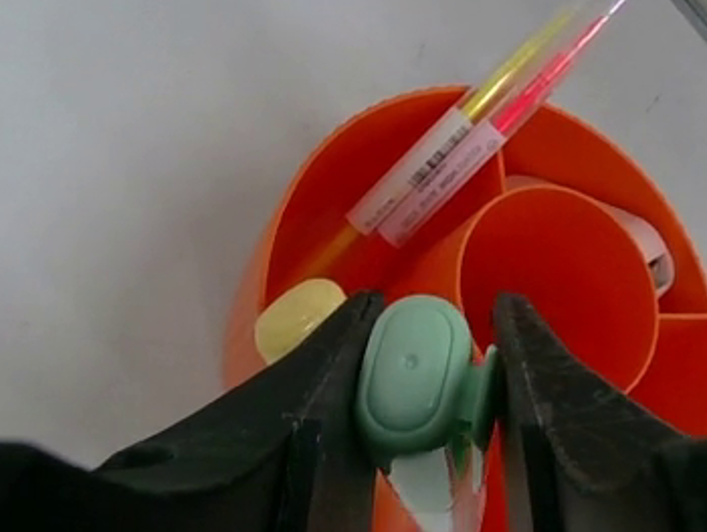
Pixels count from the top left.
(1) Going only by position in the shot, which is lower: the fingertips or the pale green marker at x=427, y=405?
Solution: The pale green marker at x=427, y=405.
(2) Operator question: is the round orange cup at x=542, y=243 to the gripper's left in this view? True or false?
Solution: False.
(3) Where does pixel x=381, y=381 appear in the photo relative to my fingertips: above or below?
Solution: Below.
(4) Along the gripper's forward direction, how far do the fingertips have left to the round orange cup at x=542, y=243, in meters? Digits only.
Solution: 0.064
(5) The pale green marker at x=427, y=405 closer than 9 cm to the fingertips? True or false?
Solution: True.
